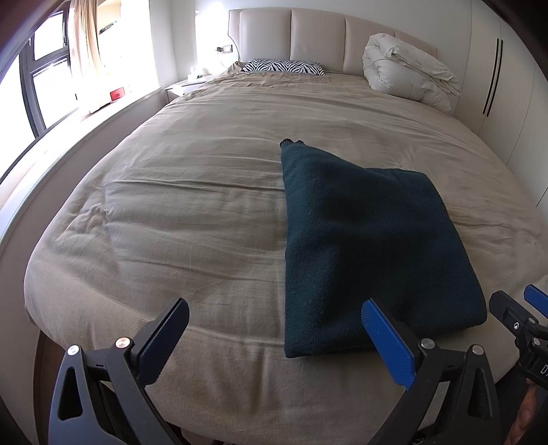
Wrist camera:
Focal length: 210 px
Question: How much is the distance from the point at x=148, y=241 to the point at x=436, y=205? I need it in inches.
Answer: 14.9 in.

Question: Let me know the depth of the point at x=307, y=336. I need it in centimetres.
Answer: 13.5 cm.

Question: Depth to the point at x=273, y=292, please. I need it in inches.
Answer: 7.5 in.

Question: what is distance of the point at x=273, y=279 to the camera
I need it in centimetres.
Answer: 20.1 cm.

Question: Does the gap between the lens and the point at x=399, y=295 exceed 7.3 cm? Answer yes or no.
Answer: Yes.

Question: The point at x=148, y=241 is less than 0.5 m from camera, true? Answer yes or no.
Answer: Yes.

